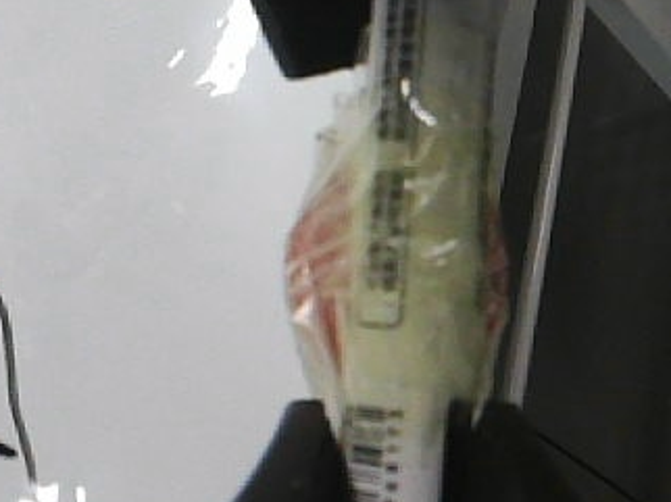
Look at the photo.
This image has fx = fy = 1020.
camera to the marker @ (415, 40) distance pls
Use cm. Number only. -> 11.1
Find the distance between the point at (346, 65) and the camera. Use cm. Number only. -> 14.2
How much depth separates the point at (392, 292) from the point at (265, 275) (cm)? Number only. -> 22.1
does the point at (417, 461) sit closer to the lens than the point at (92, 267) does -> yes
